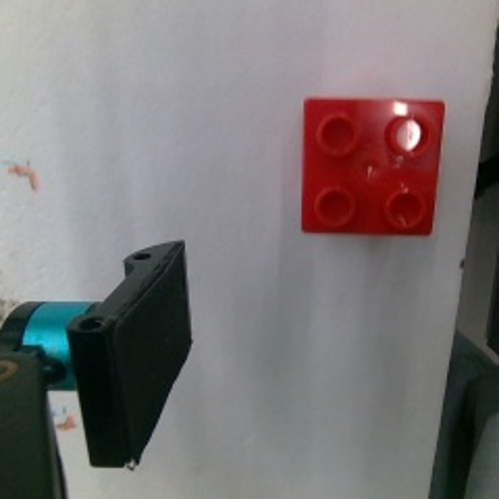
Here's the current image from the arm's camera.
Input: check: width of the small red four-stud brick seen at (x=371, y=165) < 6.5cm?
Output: Yes
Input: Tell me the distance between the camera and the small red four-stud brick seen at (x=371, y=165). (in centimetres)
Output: 10.2
